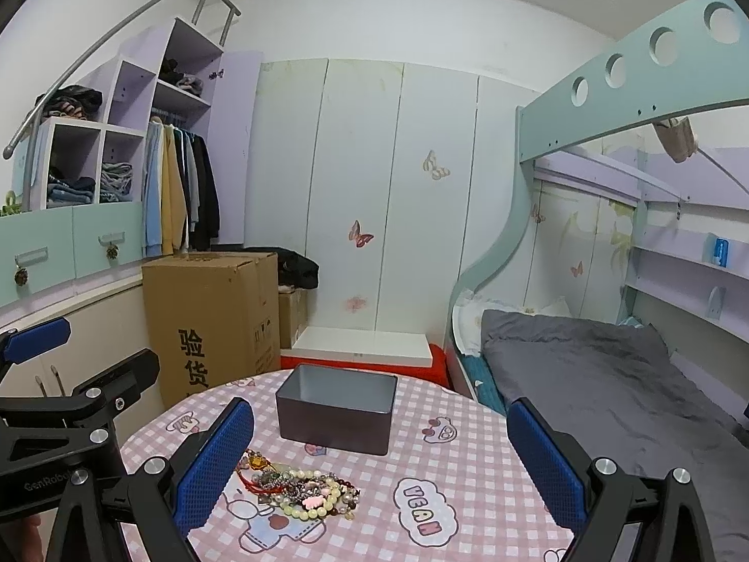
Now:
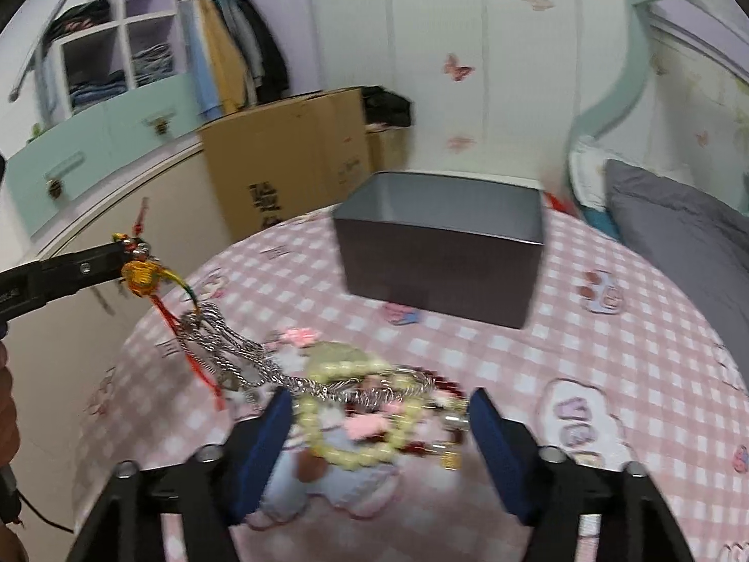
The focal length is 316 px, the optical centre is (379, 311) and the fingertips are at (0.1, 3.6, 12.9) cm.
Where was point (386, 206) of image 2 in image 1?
[304, 390]
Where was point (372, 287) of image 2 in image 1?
[297, 435]
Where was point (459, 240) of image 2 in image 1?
[346, 411]
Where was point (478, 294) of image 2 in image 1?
[358, 438]
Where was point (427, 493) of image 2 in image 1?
[339, 529]
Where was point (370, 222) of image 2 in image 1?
[295, 400]
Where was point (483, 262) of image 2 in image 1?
[360, 423]
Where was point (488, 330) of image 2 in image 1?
[364, 457]
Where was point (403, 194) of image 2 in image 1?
[315, 381]
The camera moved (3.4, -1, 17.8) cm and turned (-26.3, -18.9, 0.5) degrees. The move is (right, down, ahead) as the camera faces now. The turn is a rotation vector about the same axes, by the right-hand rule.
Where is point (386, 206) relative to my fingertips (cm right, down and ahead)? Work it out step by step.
In image 1: (304, 390)
Lens distortion: too large to triangulate
Depth by eye ≈ 20.2 cm
Right of the camera ≈ 0.5 cm
Down from the camera ≈ -7.0 cm
Offset = (right, down, depth) − fingertips = (0.5, -7.0, 20.2) − (0.1, 3.6, 12.9) = (0.4, -10.6, 7.3) cm
Between the fingers? no
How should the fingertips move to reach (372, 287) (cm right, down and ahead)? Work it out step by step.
In image 1: (297, 435)
Lens distortion: too large to triangulate
Depth by eye ≈ 22.7 cm
Right of the camera = (x − centre x) × depth ÷ focal length = (372 − 379) × 22.7 ÷ 316 = -0.5 cm
Down from the camera = (y − centre y) × depth ÷ focal length = (287 − 311) × 22.7 ÷ 316 = -1.7 cm
Offset = (right, down, depth) − fingertips = (-0.5, -1.7, 22.7) − (0.1, 3.6, 12.9) = (-0.6, -5.3, 9.8) cm
Between the fingers? no
